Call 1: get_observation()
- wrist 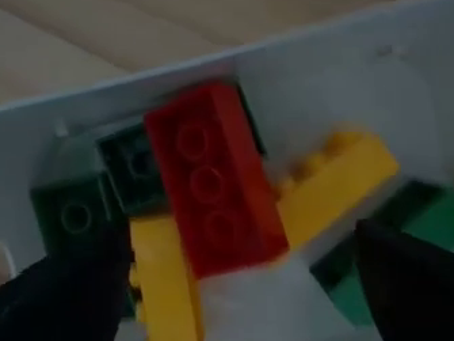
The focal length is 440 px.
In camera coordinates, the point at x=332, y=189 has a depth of 172 mm.
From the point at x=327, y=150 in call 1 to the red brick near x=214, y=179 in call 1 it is 52 mm.
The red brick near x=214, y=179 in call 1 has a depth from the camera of 158 mm.
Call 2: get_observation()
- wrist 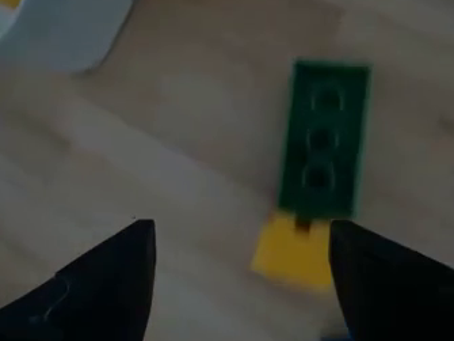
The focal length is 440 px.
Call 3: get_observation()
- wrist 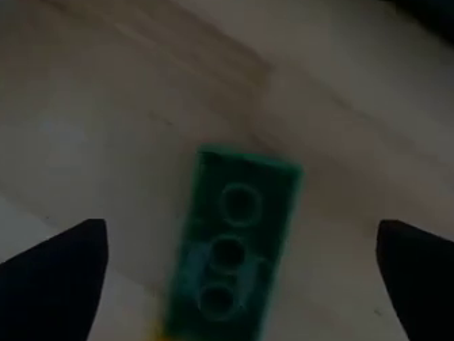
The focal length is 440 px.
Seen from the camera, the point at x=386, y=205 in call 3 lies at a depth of 162 mm.
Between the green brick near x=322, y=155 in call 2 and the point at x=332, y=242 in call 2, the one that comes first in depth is the point at x=332, y=242 in call 2.
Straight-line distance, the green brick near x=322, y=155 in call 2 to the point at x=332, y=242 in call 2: 82 mm.
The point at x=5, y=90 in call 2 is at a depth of 232 mm.
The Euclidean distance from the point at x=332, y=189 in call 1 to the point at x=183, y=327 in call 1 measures 80 mm.
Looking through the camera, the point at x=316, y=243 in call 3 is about 164 mm away.
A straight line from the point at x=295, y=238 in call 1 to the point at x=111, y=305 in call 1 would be 96 mm long.
